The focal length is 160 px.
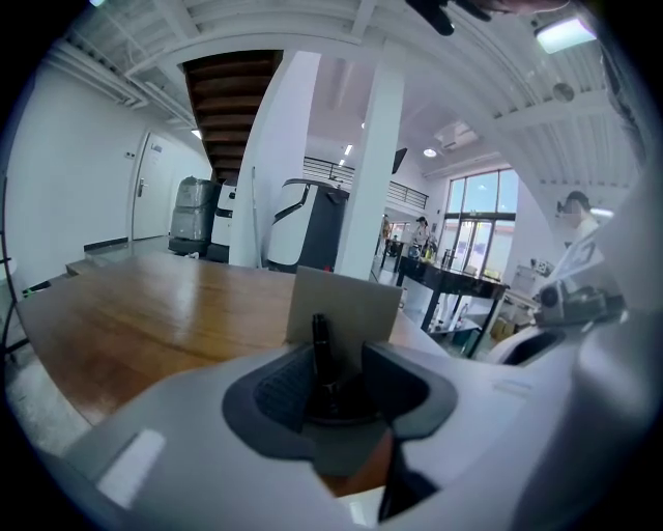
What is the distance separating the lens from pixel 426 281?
3.158 feet

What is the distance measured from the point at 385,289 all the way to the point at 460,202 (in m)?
8.327

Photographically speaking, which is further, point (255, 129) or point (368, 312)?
point (255, 129)

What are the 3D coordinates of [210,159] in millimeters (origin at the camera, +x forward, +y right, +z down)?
(2013, -2166, -1867)

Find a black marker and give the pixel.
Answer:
(321, 337)

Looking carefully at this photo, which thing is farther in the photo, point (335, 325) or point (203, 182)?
point (203, 182)

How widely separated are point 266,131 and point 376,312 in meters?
1.521

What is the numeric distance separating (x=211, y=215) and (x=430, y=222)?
8022mm

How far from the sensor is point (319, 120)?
14.771 ft

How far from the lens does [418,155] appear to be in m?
5.439

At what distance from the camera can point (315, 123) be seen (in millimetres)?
4608

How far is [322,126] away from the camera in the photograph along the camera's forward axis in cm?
465.4

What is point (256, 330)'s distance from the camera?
252 mm

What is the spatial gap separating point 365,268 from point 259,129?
4.366 ft

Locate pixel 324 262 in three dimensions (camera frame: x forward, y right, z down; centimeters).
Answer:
(139.2, -8.1, -1.9)

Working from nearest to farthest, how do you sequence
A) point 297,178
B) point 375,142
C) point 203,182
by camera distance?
point 375,142
point 297,178
point 203,182

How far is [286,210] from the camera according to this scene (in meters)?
1.332

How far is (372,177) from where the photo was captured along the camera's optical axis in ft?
2.999
